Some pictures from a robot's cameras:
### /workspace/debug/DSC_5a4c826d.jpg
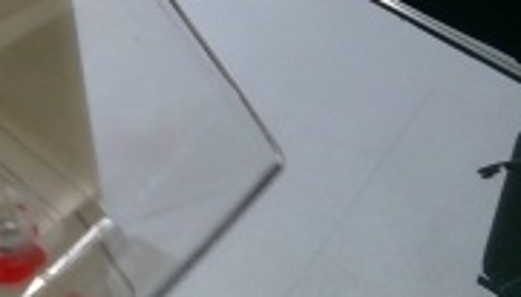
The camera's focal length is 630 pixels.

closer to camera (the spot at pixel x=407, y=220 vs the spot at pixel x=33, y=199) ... the spot at pixel x=33, y=199
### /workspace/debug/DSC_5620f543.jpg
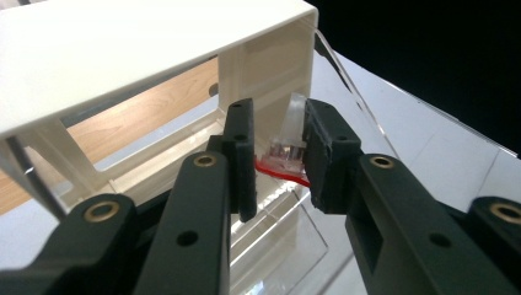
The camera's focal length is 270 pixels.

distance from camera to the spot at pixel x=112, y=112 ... 42.4 cm
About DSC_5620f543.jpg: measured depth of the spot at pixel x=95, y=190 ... 18.7 cm
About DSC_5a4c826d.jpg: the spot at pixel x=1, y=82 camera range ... 21.2 cm
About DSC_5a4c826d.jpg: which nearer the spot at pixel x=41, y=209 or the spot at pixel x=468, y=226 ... the spot at pixel x=41, y=209
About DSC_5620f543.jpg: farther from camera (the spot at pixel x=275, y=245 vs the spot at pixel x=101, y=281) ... the spot at pixel x=275, y=245
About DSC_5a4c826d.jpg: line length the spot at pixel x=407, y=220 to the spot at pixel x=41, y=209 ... 27.5 cm
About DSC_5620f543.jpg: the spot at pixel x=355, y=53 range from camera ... 75.5 cm
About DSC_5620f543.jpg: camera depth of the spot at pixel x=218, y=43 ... 10.7 cm
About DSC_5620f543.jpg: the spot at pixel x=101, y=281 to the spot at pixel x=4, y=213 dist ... 35.9 cm
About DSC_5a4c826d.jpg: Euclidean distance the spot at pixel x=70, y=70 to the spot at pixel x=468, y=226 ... 31.8 cm
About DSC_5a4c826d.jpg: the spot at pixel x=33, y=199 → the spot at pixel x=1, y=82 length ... 4.4 cm
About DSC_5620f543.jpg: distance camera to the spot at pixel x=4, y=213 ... 29.7 cm
